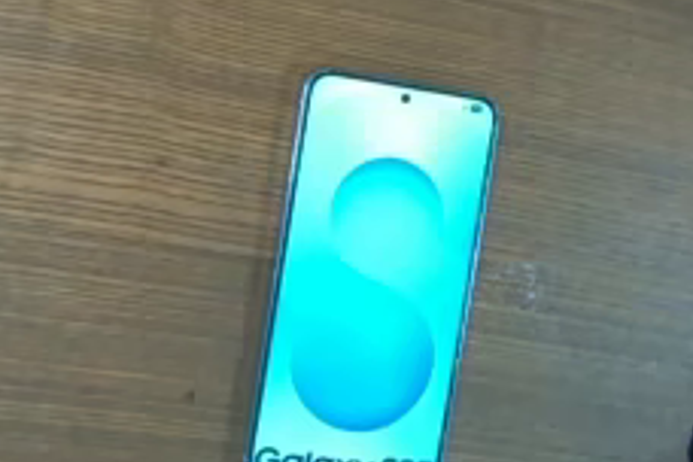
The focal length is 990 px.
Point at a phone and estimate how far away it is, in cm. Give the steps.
Pixel: (396, 141)
Edge pixels: (276, 279), (466, 308)
Apparent span = √((466 − 276)² + (308 − 279)²) = 192 px
Actual span ≈ 6.9 cm
Depth = focal length × actual span ÷ apparent span = 990 × 6.9 ÷ 192 = 35.6 cm
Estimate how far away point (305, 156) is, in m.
0.334
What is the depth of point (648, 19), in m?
0.367
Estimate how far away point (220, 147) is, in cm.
33.6
